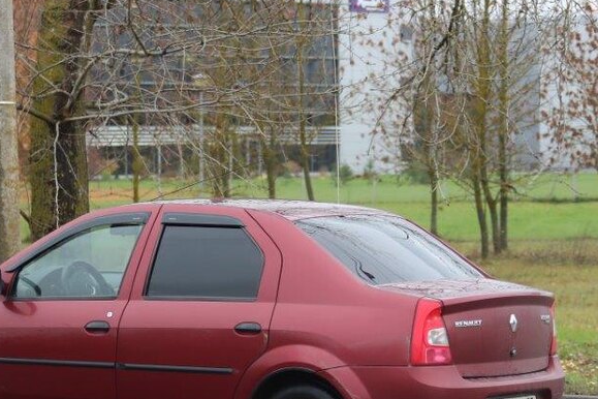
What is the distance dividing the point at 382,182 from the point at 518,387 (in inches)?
2784

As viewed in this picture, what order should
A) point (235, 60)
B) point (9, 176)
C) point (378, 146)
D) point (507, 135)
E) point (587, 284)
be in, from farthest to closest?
point (378, 146), point (507, 135), point (587, 284), point (235, 60), point (9, 176)

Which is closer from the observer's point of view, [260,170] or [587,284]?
[587,284]

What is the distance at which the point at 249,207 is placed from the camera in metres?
9.04

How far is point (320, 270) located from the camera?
27.8 feet

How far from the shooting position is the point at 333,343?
825cm

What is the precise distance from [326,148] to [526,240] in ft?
115

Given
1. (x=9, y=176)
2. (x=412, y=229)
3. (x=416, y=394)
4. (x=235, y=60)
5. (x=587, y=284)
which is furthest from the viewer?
(x=587, y=284)

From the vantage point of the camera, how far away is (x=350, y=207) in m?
9.47

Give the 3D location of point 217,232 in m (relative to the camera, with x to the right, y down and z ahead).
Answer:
(-0.47, 0.19, 8.99)

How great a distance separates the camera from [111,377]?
356 inches

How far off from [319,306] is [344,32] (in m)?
7.57

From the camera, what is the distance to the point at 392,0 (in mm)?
48881

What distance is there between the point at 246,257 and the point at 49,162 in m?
5.43

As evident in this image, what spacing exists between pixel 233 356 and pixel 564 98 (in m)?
35.6

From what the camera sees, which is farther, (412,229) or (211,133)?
(211,133)

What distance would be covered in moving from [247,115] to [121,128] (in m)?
2.14

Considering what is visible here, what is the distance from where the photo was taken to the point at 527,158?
140 feet

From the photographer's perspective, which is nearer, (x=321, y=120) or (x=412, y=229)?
(x=412, y=229)

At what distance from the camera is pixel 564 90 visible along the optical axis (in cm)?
4087

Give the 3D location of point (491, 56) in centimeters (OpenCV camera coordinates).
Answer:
(407, -304, 3362)

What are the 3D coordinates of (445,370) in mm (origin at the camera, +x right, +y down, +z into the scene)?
(758, 884, 8147)

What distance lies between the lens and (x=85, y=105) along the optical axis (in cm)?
1385
